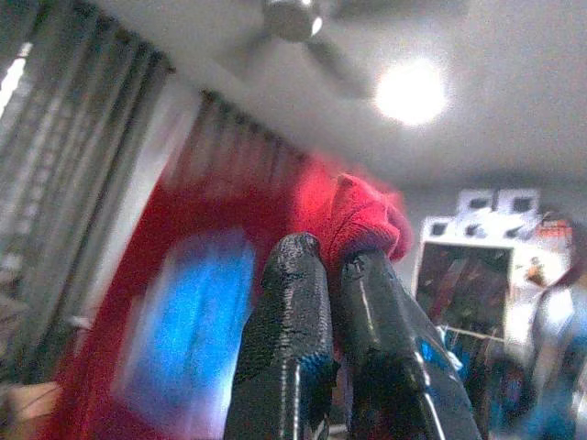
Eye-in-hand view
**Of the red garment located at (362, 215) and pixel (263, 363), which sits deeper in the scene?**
red garment located at (362, 215)

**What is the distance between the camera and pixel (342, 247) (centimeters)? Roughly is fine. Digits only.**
8

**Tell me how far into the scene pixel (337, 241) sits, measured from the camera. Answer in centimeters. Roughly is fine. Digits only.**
8

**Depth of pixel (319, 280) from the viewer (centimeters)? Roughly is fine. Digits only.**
7

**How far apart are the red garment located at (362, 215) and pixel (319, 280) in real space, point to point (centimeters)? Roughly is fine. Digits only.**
2

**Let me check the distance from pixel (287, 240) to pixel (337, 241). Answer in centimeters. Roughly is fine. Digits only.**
1

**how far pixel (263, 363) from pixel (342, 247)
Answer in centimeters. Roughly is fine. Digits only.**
3

